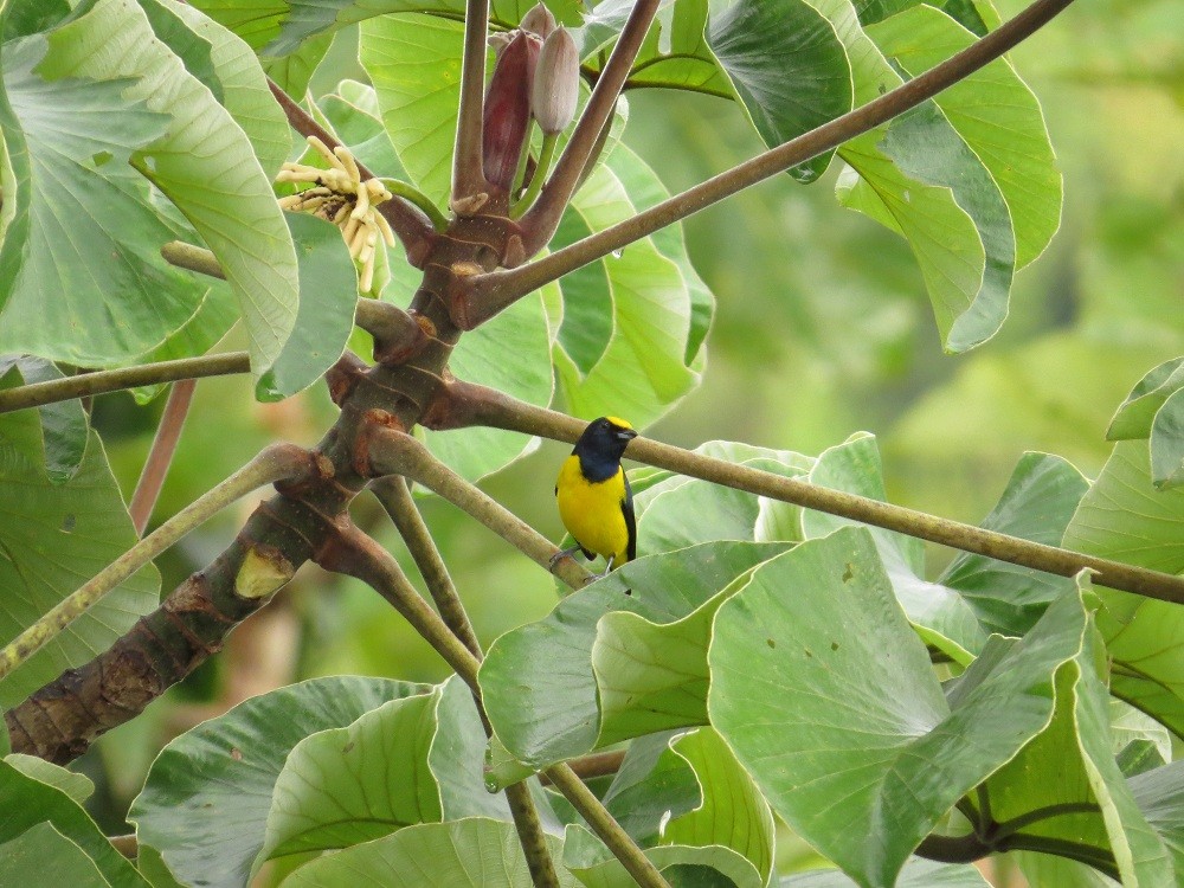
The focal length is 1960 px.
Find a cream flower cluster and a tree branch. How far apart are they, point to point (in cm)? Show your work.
Cream flower cluster: at (342, 204), depth: about 117.0 cm
Tree branch: at (468, 499), depth: about 111.5 cm
Gap in the image plane: about 19.1 cm
Depth gap = 117.0 - 111.5 = 5.5 cm
Distance = sqrt(gap in the image plane^2 + depth gap^2) = sqrt(19.1^2 + 5.5^2) = 19.9 cm
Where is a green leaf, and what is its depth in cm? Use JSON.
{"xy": [566, 637], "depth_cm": 106.3}
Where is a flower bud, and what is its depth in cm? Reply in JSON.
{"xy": [508, 110], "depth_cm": 121.7}
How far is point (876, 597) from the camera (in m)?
1.035
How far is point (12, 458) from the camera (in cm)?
122.6
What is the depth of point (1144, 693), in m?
1.166
